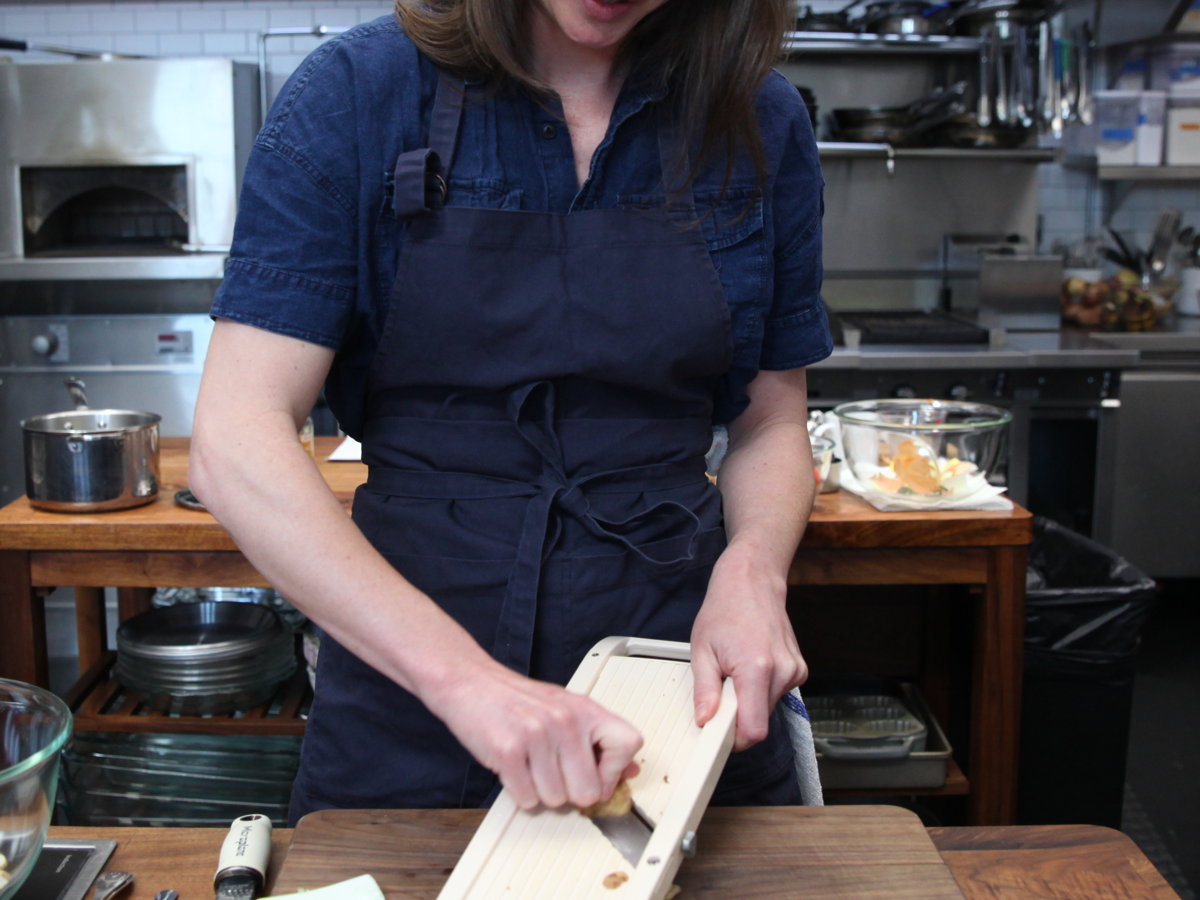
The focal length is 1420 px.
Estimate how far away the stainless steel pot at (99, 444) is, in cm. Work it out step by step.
Endpoints: (23, 444), (158, 444)
True size ≈ 24.2 cm
Size in the image = 158 - 23 = 135 px
Depth = focal length * true size / size in the image = 1420 * 24.2 / 135 = 254.5 cm
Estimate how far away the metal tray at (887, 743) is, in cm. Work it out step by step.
Endpoints: (814, 744), (951, 745)
True size ≈ 25.4 cm
Size in the image = sqrt((951 - 814)^2 + (745 - 744)^2) = 137 px
Depth = focal length * true size / size in the image = 1420 * 25.4 / 137 = 263.3 cm
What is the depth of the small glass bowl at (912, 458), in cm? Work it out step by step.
Endpoints: (836, 419), (1010, 419)
True size ≈ 32.7 cm
Size in the image = 1010 - 836 = 174 px
Depth = focal length * true size / size in the image = 1420 * 32.7 / 174 = 266.9 cm
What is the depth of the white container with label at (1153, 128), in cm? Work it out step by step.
Endpoints: (1153, 89), (1149, 166)
True size ≈ 29.1 cm
Size in the image = sqrt((1153 - 1149)^2 + (166 - 89)^2) = 77 px
Depth = focal length * true size / size in the image = 1420 * 29.1 / 77 = 536.6 cm
